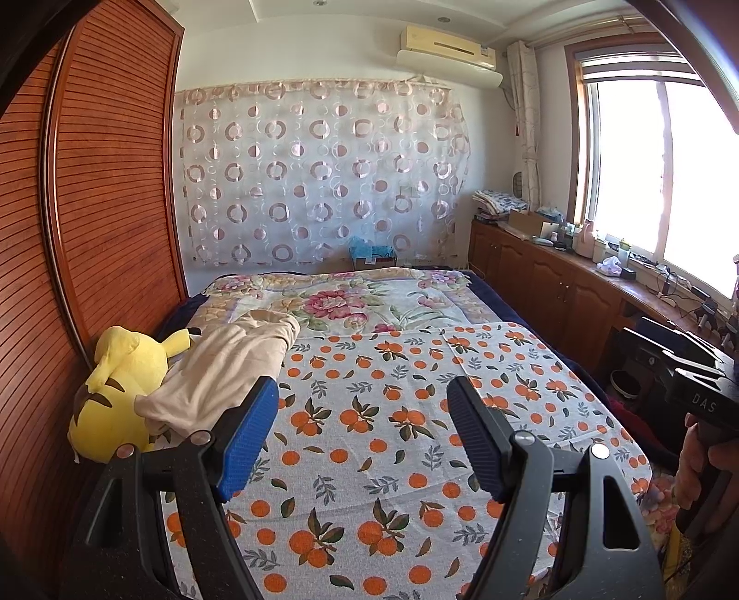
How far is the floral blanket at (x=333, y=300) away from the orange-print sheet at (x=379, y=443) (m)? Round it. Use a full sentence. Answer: Between the floral blanket at (x=333, y=300) and the orange-print sheet at (x=379, y=443), the distance is 1.0 metres.
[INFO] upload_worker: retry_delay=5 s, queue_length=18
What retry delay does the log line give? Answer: The log line gives a retry delay of 5 s.
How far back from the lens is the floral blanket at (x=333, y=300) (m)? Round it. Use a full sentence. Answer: Along the camera's viewing axis, the floral blanket at (x=333, y=300) is 1.2 metres out.
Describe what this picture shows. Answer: A black two-jawed gripper is held in front of a bed with patterned covers in a bedroom with wooden cabinets and a bright window.
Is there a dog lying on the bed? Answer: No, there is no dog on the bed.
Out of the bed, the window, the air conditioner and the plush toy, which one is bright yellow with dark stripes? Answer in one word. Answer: Toy
